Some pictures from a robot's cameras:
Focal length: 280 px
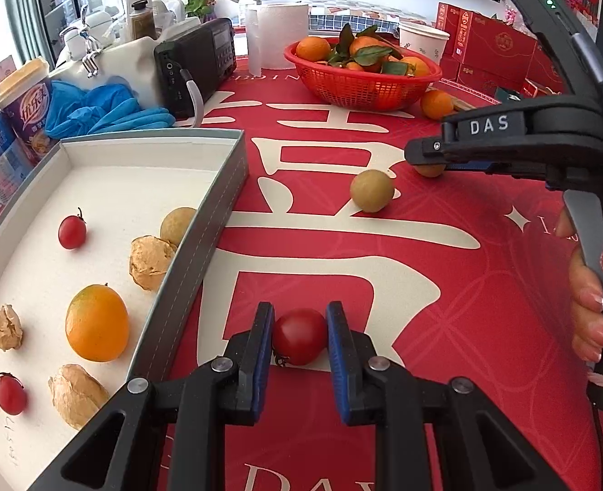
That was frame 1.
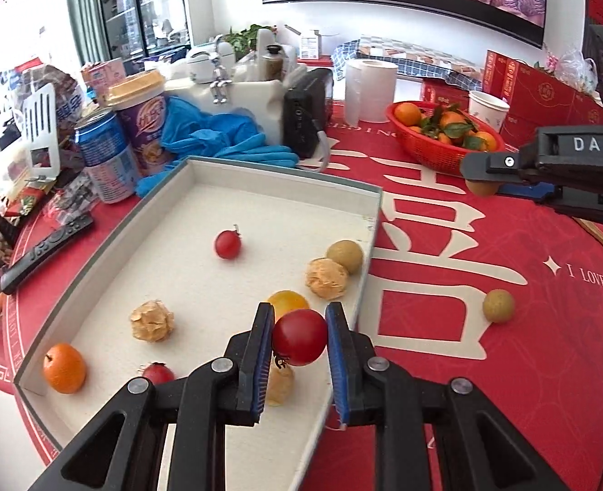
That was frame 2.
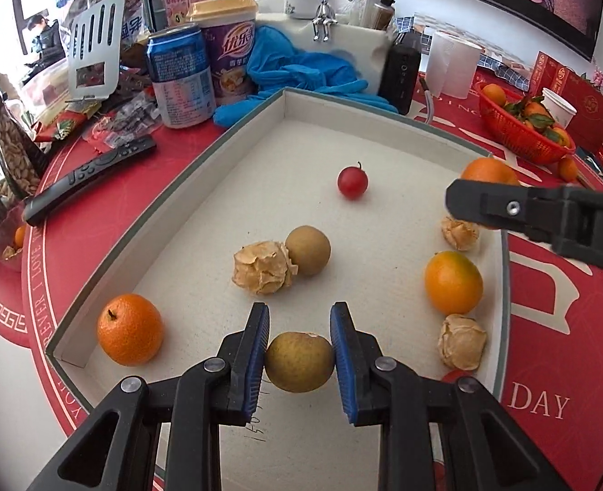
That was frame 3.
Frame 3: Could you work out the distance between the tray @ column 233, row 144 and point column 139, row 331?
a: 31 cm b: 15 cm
b

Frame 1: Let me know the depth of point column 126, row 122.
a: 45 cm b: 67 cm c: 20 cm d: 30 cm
c

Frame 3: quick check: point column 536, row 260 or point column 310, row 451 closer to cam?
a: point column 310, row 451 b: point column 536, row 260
a

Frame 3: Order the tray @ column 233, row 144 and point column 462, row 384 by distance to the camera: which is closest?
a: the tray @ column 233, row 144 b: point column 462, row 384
b

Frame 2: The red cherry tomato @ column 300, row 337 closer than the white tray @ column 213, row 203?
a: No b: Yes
b

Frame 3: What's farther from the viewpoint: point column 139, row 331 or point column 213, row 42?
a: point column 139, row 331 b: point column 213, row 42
b

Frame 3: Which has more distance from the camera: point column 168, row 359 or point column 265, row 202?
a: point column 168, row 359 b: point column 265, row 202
b

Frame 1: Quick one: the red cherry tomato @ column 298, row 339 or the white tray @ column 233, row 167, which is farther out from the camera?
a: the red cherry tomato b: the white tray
b

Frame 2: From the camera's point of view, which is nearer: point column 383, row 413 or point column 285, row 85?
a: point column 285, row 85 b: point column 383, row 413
b

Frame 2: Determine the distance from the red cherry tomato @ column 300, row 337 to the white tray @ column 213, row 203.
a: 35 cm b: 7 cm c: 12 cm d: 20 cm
d

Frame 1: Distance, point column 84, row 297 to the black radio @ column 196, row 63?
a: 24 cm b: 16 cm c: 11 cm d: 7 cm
a

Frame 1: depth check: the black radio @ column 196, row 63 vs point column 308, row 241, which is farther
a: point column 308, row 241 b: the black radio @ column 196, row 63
b

